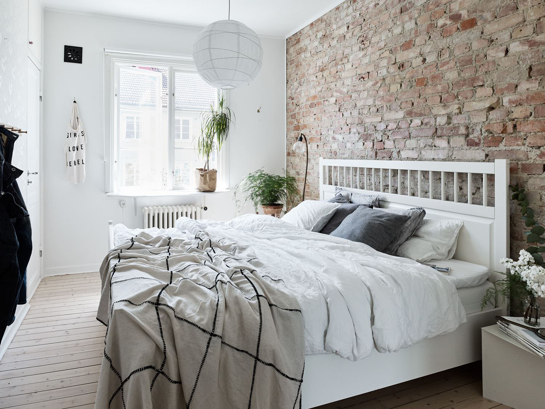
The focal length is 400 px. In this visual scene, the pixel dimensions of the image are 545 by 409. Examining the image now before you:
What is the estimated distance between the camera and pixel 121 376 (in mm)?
1417

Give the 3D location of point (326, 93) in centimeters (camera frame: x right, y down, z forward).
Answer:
(59, -120, 429)

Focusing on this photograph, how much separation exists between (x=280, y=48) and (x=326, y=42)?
1.09m

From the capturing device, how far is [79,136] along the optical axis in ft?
14.1

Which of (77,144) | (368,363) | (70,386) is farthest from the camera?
(77,144)

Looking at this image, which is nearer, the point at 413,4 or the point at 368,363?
the point at 368,363

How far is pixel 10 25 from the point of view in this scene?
8.95 ft

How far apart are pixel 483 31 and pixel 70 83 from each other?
395 centimetres

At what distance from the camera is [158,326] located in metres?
1.52

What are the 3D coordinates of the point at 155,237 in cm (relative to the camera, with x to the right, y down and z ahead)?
(-77, 21, 261)

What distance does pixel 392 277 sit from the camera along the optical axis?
2000 millimetres

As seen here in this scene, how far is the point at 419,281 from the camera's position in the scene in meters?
2.01

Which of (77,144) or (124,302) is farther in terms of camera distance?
(77,144)

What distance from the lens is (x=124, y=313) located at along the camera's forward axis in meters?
1.49

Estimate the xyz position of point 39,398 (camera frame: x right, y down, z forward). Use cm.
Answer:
(-124, 103, 211)

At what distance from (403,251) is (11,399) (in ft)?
8.00

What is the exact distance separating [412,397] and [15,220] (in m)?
2.21

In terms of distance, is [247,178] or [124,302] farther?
[247,178]

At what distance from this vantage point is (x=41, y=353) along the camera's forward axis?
8.57 feet

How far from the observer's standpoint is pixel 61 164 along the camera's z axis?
14.2ft

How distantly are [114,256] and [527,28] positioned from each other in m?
2.65

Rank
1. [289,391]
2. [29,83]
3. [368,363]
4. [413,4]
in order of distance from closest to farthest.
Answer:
1. [289,391]
2. [368,363]
3. [413,4]
4. [29,83]

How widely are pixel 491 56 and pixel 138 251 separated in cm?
245
